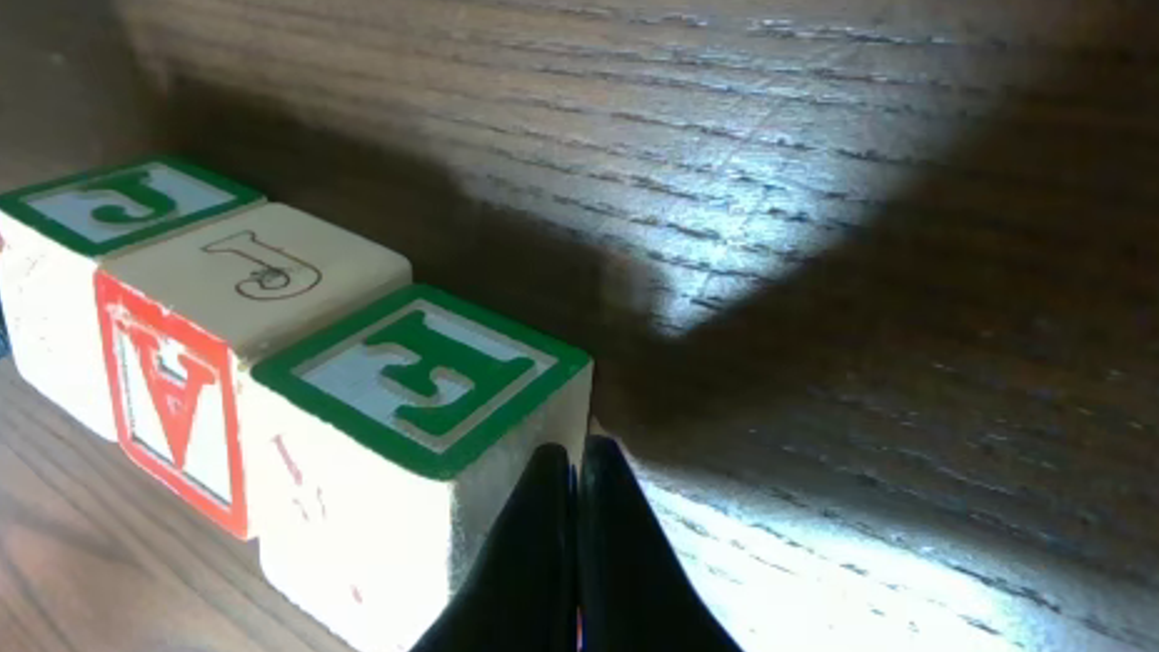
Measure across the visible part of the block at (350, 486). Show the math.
Actual size ≈ 4.2 cm
Opposite edges: (270, 579), (497, 317)
Size in pixels = √((497 − 270)² + (579 − 317)²) = 347 px
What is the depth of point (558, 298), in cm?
10.1
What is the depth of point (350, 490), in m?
0.085
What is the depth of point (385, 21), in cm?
10.3
